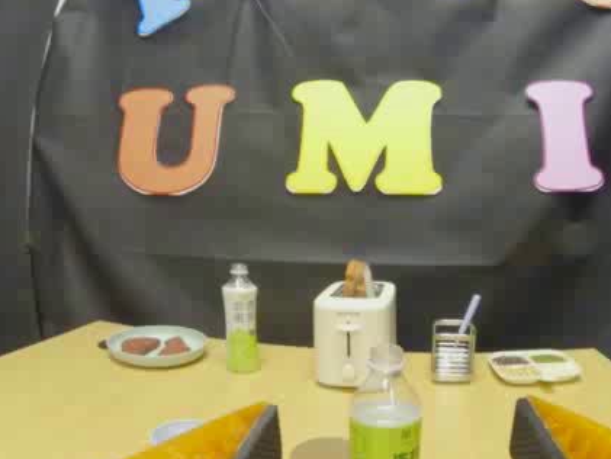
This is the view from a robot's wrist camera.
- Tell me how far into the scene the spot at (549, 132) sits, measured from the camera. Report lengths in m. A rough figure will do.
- Roughly 0.91 metres from the viewpoint.
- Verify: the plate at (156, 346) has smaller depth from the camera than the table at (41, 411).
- no
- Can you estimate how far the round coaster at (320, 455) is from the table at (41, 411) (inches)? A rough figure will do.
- My estimate is 15 inches.
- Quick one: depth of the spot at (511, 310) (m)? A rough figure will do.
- Around 0.93 metres.
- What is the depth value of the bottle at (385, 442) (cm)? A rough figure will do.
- 33 centimetres or so.
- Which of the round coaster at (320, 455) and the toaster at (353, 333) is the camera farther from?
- The toaster is the more distant one.
